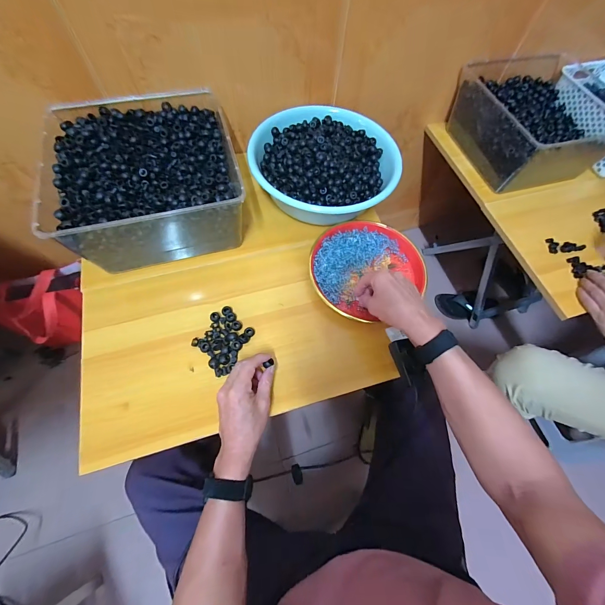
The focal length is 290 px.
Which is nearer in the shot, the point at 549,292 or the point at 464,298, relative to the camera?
the point at 549,292

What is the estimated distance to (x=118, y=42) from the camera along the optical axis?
1.521ft

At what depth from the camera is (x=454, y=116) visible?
2.385ft

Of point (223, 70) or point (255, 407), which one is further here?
point (223, 70)

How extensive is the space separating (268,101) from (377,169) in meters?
0.269

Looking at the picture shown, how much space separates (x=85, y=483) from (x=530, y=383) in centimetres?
114.2

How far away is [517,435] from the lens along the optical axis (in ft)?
1.084

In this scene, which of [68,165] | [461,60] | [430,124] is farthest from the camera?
[430,124]

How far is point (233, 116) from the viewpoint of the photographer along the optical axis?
2.024ft

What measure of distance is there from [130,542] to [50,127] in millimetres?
992

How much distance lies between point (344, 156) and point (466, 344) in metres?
0.874

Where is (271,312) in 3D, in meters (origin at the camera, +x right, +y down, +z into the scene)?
(-0.057, 0.020, 0.534)

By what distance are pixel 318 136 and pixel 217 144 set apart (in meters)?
0.198

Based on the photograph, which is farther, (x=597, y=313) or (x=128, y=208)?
(x=597, y=313)

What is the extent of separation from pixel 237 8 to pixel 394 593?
2.718 feet

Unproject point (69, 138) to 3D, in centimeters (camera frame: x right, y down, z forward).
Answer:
(-38.4, -26.9, 48.6)

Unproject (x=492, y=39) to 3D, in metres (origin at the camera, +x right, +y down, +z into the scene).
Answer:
(0.401, -0.553, 0.613)

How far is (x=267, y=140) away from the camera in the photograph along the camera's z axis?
60.7 centimetres

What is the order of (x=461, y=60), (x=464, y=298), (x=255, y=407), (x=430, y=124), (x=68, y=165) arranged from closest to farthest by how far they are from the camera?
(x=255, y=407)
(x=68, y=165)
(x=461, y=60)
(x=430, y=124)
(x=464, y=298)

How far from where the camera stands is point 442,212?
101.0cm

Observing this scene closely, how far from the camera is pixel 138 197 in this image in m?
0.508

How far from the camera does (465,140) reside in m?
0.724

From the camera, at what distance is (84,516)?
2.644ft
